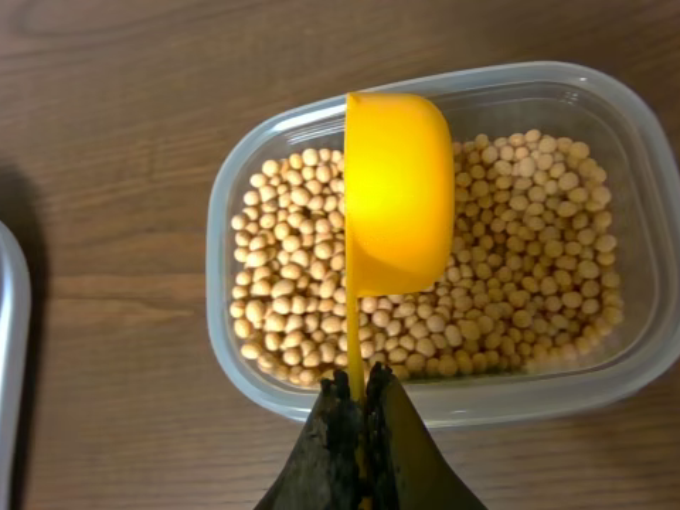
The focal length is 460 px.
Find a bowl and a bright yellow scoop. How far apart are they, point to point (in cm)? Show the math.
Bowl: pixel (558, 98), depth ≈ 16.1 cm
Bright yellow scoop: pixel (398, 172), depth ≈ 11.7 cm
Difference in the image plane ≈ 7.0 cm
Depth difference = 16.1 - 11.7 = 4.4 cm
Distance = √(difference in the image plane² + depth difference²) = √(7.0² + 4.4²) = 8.3 cm
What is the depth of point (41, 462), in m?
0.247
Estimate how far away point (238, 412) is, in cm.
22.9
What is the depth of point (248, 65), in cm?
28.6
